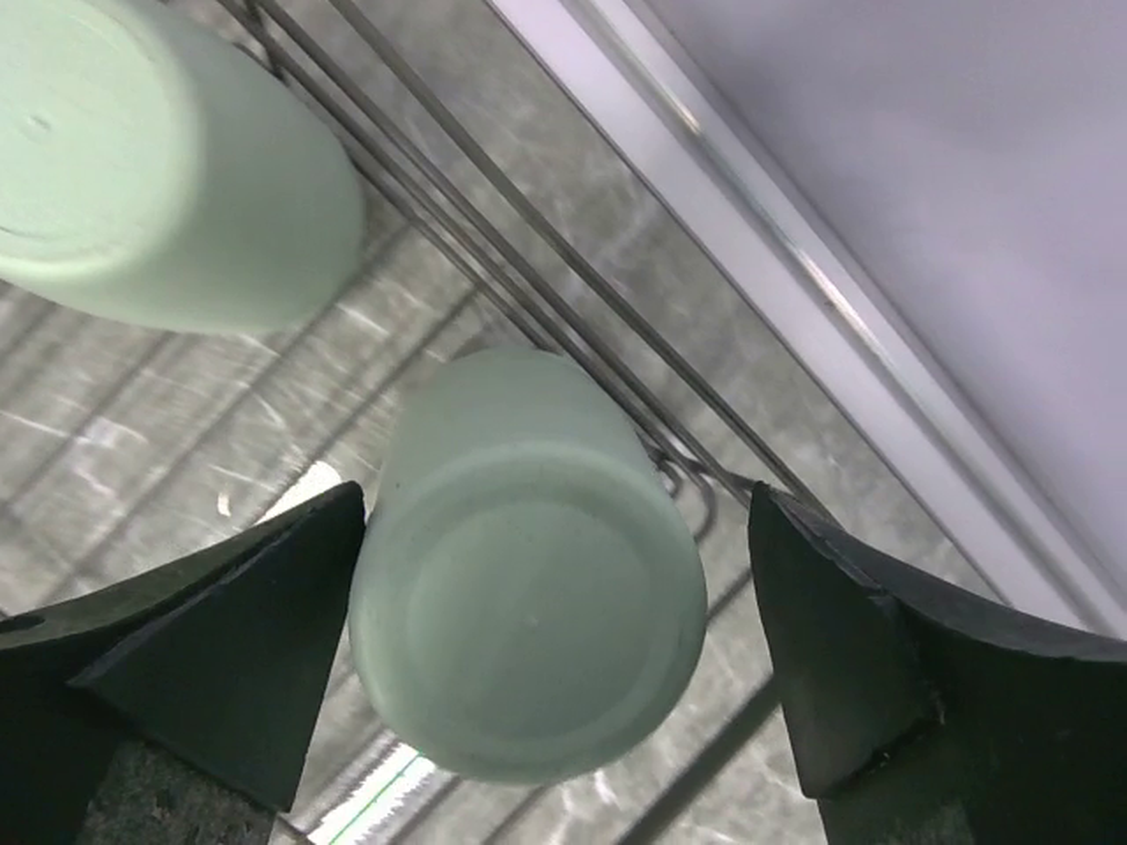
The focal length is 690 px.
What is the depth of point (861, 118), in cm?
23.7
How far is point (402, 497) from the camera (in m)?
0.11
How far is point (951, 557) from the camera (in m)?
0.30
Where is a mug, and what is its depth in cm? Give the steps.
Position in the image: (525, 615)
Edges: (368, 529), (704, 614)
Apparent size = sqrt((704 - 368)^2 + (614 - 529)^2) = 347 px
Real size: about 5.9 cm
Depth = focal length * real size / apparent size = 690 * 5.9 / 347 = 11.7 cm
